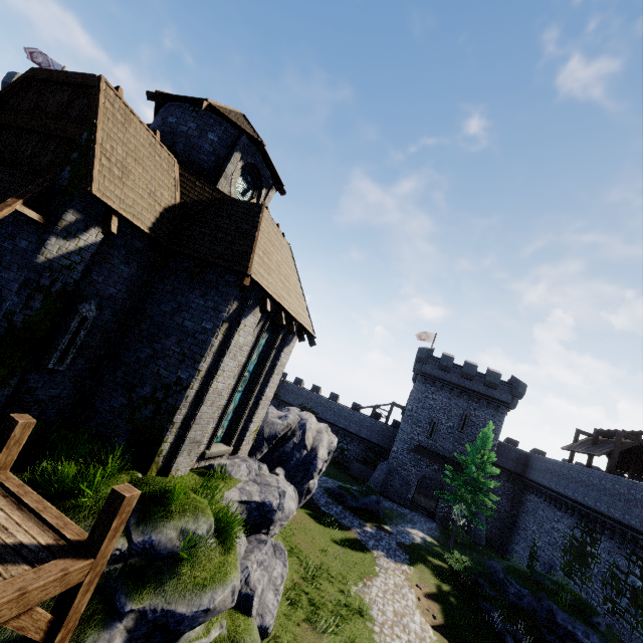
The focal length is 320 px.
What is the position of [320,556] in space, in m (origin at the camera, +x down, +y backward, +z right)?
(11.82, -16.20, -0.03)

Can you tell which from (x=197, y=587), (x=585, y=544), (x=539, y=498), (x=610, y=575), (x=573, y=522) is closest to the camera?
(x=197, y=587)

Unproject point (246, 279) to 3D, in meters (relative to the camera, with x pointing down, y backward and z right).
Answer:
(-1.10, -8.52, -1.98)

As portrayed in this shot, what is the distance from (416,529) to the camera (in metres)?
27.4

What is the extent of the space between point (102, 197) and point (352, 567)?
19.7m

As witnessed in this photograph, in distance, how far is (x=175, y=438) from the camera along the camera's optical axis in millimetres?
8812

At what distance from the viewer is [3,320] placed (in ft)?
22.3

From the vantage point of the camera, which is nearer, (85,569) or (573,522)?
(85,569)

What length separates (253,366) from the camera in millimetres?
12031

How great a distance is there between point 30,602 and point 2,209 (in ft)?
21.8

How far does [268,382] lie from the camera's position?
1286 centimetres

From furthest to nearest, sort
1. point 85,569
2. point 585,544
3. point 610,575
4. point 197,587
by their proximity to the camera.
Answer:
point 585,544, point 610,575, point 197,587, point 85,569

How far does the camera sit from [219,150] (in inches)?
488

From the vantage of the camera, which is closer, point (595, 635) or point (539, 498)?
point (595, 635)

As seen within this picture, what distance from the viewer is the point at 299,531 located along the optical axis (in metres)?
17.5

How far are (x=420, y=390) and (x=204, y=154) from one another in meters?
33.4

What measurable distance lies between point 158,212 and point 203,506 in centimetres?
816

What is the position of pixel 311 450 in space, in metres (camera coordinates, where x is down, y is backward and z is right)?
(6.21, -15.46, -0.46)

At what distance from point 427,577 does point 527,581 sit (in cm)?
565

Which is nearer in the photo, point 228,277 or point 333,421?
point 228,277

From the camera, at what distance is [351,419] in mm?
41531

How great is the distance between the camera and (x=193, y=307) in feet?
30.7

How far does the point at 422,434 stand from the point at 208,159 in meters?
34.4
